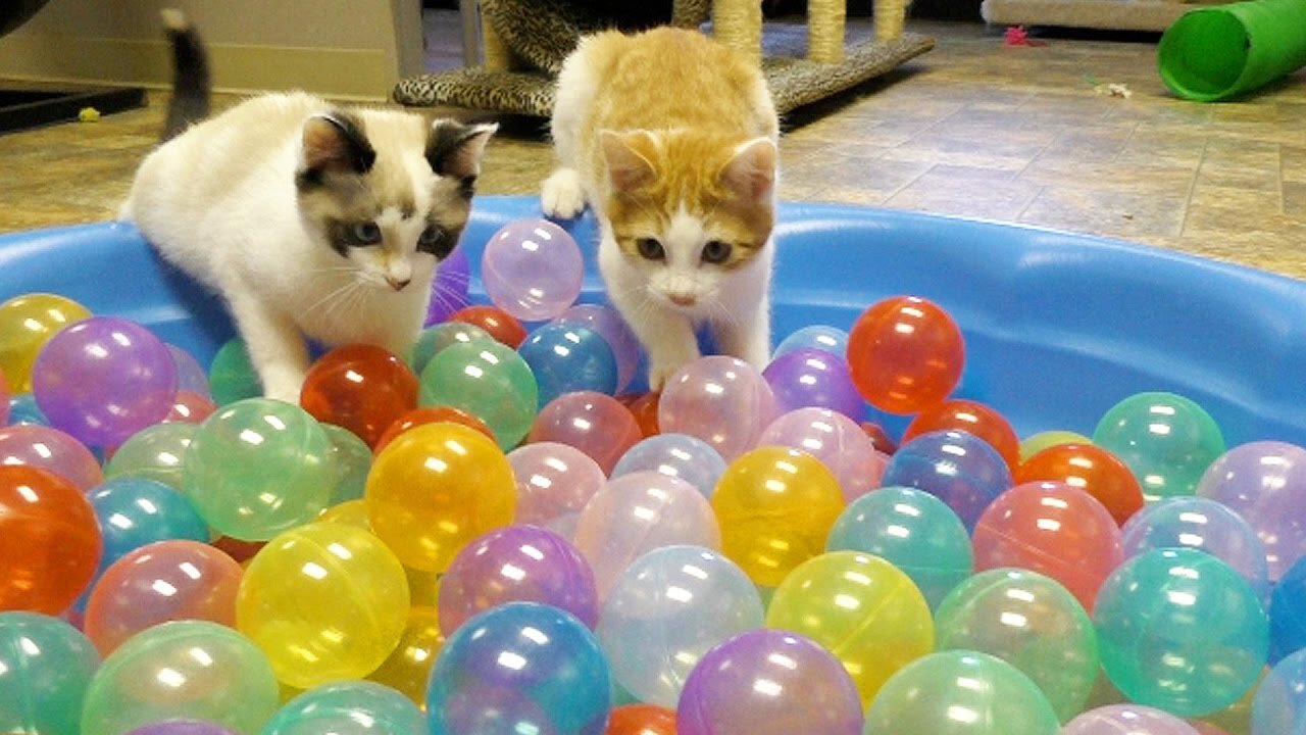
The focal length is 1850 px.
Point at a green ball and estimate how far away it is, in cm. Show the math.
Position in the image: (1025, 632)
Edge pixels: (954, 589), (1096, 676)
Apparent span = √((1096 − 954)² + (676 − 589)²) = 167 px
Real span ≈ 6.5 cm
Depth = focal length × real span ÷ apparent span = 1850 × 6.5 ÷ 167 = 72.0 cm
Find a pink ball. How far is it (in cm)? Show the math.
Position in the image: (1050, 536)
Edge pixels: (980, 517), (1123, 556)
Apparent span = √((1123 − 980)² + (556 − 517)²) = 148 px
Real span ≈ 6.4 cm
Depth = focal length × real span ÷ apparent span = 1850 × 6.4 ÷ 148 = 80.0 cm
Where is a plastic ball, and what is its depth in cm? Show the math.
Position in the image: (961, 700)
Edge pixels: (875, 697), (1050, 705)
Apparent span = √((1050 − 875)² + (705 − 697)²) = 175 px
Real span ≈ 6.2 cm
Depth = focal length × real span ÷ apparent span = 1850 × 6.2 ÷ 175 = 65.5 cm
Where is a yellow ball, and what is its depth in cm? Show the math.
Position in the image: (857, 615)
Edge pixels: (785, 578), (932, 650)
Apparent span = √((932 − 785)² + (650 − 578)²) = 164 px
Real span ≈ 6.4 cm
Depth = focal length × real span ÷ apparent span = 1850 × 6.4 ÷ 164 = 72.2 cm
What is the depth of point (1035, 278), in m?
1.08
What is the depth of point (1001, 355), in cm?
109.4
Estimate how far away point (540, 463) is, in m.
0.86
